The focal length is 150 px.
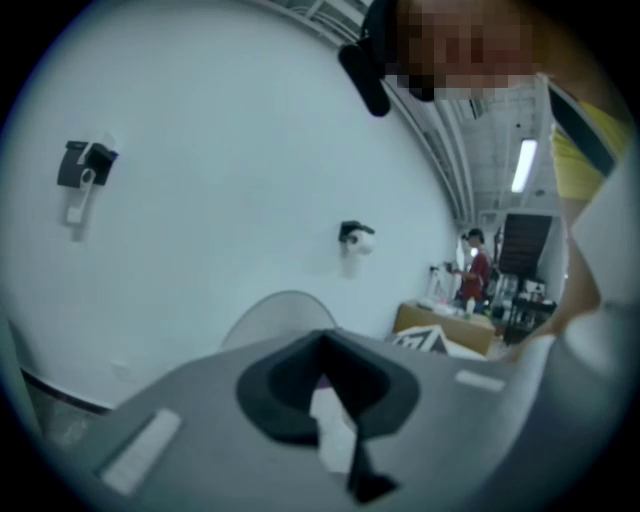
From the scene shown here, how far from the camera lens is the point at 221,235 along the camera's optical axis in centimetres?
43.1

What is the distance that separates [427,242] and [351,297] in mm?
1406

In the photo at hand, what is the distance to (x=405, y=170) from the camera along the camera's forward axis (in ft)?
3.734

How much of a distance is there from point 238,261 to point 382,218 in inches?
34.53

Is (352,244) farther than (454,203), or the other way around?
(454,203)

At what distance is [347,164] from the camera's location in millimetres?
720

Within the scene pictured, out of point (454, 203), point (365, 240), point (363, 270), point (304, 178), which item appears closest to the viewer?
point (304, 178)

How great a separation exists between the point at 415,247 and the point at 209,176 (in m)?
1.623

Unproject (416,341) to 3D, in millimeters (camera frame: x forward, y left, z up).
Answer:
(147, -112, -100)

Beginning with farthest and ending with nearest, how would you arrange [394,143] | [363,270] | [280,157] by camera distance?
1. [394,143]
2. [363,270]
3. [280,157]

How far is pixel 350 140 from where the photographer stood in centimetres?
72.0

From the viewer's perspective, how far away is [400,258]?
1160mm

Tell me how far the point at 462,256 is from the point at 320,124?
5.559m

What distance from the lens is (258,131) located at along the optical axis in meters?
0.444

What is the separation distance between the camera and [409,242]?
125.1 centimetres

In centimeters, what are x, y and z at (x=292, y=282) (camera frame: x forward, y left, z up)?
(60.2, 11.9, -10.4)

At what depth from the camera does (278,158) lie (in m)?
0.509

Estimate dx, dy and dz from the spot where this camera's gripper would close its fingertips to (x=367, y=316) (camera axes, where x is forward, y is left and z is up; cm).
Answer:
(84.7, -30.2, -34.9)

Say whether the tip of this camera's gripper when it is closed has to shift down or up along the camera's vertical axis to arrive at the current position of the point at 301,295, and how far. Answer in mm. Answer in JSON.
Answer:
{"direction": "down", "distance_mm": 32}

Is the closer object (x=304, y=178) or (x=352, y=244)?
(x=304, y=178)

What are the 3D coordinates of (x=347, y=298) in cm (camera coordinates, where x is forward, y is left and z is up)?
(81.2, -14.3, -23.0)

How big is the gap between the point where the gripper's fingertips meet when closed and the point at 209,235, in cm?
48.4

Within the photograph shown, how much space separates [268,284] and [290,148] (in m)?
0.552

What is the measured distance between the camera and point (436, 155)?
156.2 centimetres

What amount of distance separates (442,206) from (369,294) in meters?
2.349

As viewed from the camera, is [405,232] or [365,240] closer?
[365,240]

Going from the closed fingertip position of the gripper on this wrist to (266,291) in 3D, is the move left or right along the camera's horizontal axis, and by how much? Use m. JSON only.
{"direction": "left", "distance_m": 0.215}
